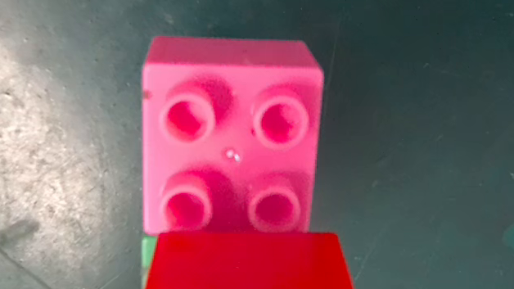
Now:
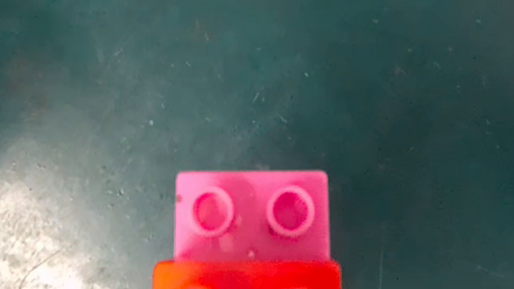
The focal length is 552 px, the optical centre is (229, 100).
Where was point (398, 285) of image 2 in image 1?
[345, 79]
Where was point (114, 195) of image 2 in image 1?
out of view
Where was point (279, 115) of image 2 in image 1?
out of view
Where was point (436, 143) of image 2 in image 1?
out of view
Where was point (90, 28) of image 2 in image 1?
out of view
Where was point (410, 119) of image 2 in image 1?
out of view
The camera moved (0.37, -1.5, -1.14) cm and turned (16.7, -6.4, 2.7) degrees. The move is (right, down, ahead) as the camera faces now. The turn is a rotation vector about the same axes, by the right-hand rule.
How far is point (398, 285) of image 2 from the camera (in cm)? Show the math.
In image 1: (345, 79)
Lens distortion: small, but non-square pixels can throw off triangulation
Depth ≈ 19.6 cm
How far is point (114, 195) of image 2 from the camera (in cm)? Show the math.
In image 1: out of view, so can't triangulate
Depth ≈ 19.7 cm
